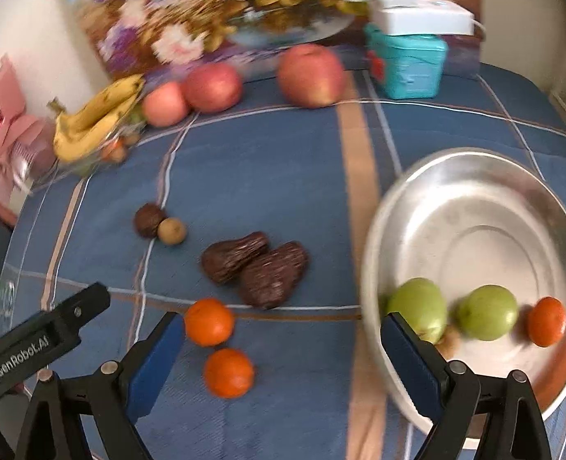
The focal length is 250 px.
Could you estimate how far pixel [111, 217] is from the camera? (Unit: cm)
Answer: 26.9 centimeters
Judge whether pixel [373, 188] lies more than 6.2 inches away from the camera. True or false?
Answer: true
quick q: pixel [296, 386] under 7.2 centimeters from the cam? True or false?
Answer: false
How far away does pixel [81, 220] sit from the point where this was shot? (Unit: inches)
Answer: 11.4 inches
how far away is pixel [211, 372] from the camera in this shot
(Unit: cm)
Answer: 14.3 centimeters
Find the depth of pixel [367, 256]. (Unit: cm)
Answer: 15.1 centimeters
